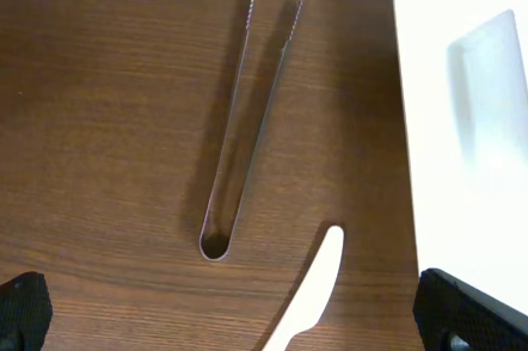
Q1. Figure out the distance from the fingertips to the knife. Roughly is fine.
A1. 20 centimetres.

